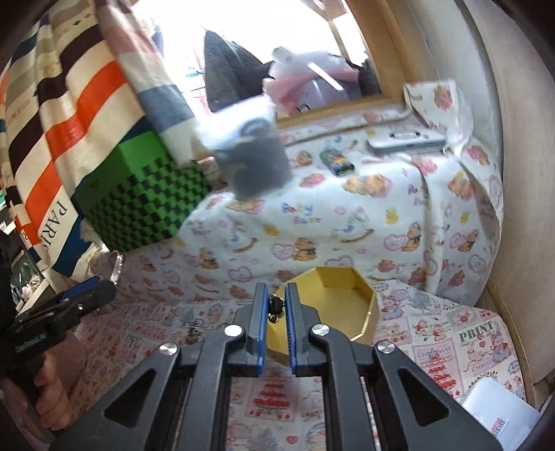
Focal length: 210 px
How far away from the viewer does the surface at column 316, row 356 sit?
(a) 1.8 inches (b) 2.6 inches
(b)
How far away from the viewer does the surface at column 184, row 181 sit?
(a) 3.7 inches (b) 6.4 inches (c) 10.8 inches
(c)
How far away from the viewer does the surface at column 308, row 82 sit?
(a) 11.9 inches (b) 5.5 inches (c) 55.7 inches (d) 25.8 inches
(a)
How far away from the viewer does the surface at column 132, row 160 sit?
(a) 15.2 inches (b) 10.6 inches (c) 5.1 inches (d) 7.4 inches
(d)
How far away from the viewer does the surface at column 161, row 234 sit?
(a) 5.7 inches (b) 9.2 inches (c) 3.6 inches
(b)
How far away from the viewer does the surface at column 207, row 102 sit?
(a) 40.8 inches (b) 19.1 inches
(b)
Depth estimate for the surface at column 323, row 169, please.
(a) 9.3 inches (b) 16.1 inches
(a)
